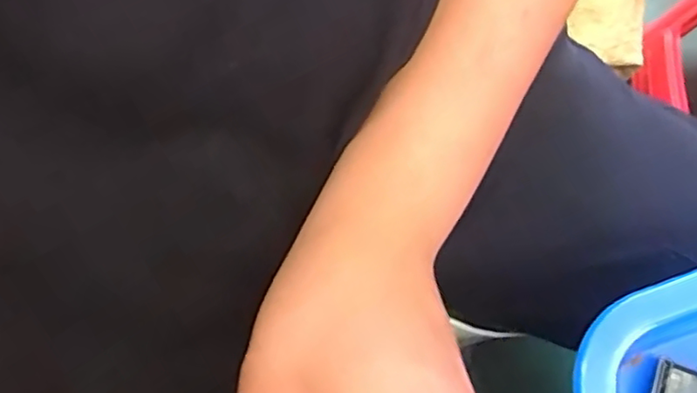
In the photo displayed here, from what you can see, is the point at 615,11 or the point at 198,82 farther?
the point at 615,11

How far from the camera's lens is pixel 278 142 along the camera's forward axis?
0.832 feet

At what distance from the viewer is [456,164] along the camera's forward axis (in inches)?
10.64

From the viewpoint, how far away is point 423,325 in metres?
0.235

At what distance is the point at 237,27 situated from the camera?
0.665 ft

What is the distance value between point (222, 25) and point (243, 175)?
74mm

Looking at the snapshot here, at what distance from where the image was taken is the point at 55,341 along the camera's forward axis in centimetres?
25.3

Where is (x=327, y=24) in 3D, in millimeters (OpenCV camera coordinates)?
(-7, -58, 215)

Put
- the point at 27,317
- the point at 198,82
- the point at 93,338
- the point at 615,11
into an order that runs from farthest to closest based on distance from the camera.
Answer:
the point at 615,11 → the point at 93,338 → the point at 27,317 → the point at 198,82

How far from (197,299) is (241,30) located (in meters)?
0.147

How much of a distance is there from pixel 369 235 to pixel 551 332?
0.222m

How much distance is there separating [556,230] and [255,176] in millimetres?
248

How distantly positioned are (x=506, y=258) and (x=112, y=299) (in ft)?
0.881

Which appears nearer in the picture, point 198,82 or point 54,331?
point 198,82

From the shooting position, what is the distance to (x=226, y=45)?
0.207 metres

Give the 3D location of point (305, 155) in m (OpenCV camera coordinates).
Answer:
(-0.017, -0.018, 0.267)

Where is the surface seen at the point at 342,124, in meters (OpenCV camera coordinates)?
(-0.002, -0.030, 0.261)

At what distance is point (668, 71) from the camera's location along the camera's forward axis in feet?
2.950

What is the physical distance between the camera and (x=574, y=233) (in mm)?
424

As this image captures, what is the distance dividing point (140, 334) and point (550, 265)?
0.267 meters

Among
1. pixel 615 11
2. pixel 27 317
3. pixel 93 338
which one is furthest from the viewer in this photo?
pixel 615 11

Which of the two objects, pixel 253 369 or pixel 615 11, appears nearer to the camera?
pixel 253 369

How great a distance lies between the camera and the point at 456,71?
270mm
